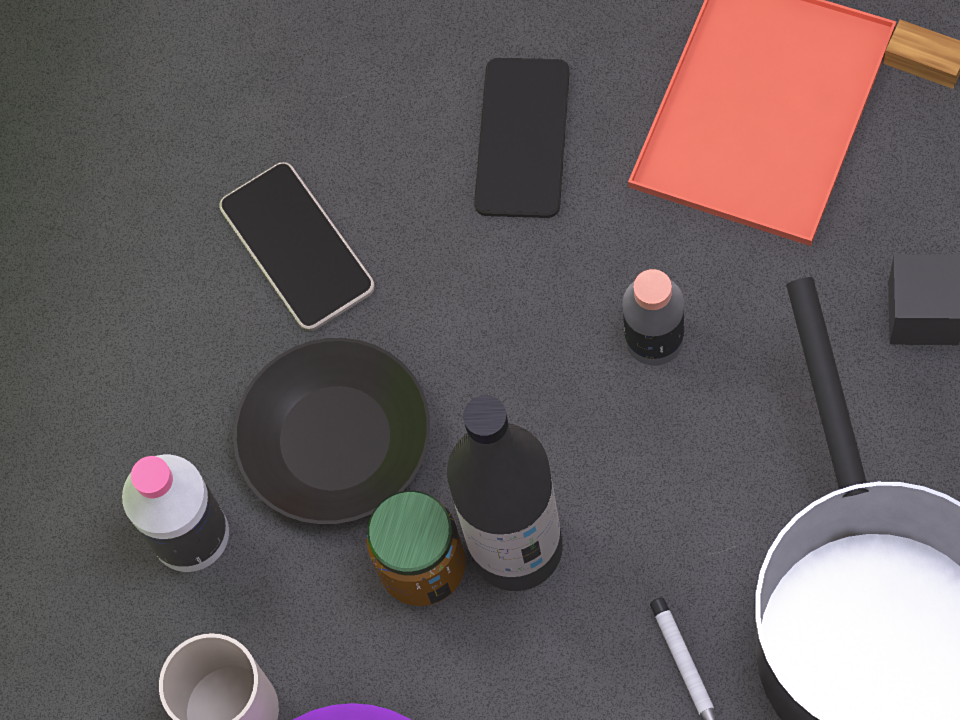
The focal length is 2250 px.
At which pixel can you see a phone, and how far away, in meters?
(522,138), 1.967 meters

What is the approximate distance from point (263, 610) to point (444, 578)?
16.2 cm

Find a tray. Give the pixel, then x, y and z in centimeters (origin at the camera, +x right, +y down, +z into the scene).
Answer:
(763, 111), at (24.7, -21.7, 196.2)

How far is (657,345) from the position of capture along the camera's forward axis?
1844 mm

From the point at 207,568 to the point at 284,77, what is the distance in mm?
460

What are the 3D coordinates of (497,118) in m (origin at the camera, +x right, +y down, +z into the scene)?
(0.015, -0.212, 1.976)

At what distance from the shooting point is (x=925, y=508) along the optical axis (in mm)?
1734

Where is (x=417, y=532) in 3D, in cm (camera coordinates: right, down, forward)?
(-4.9, 13.4, 174.8)

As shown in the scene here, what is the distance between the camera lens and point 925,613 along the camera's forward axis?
1780 mm

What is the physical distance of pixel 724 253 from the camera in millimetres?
1917

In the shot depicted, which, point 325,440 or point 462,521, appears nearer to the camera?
point 462,521

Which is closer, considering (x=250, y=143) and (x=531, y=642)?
(x=531, y=642)

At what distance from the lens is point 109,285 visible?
195.7 centimetres

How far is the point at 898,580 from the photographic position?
179.2 cm

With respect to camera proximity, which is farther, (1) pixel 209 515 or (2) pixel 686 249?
(2) pixel 686 249

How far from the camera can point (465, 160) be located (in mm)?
1973

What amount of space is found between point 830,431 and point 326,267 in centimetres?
47.3

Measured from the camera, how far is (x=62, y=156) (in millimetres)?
2009

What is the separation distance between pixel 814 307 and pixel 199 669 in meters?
0.56
